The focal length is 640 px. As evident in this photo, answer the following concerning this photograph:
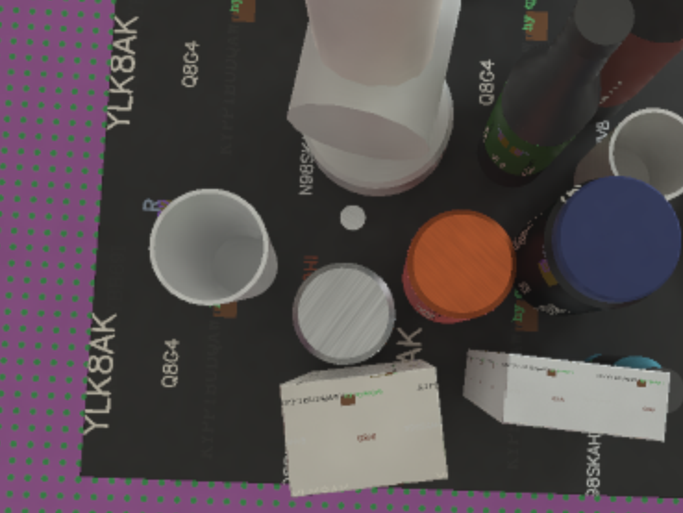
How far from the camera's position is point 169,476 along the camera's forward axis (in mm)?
526

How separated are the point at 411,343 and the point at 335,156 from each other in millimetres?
163

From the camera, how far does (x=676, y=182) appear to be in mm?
469

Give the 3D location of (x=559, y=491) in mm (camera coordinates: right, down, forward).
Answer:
(180, 194, 501)

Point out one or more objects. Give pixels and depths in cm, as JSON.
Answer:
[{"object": "can", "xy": [459, 267], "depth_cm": 42.2}, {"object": "jar", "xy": [598, 247], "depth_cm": 38.5}, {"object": "box", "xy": [569, 395], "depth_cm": 34.0}]

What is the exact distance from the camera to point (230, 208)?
18.56 inches

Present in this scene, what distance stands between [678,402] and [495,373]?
127 mm

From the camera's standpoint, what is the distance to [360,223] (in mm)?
540

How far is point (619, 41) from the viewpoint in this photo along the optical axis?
0.31 m

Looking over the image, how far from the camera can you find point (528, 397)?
34.2 cm

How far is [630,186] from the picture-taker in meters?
0.39

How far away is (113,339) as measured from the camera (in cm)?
54.3

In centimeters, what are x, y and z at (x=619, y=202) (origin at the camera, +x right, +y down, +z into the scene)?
(17.4, -3.4, 38.8)
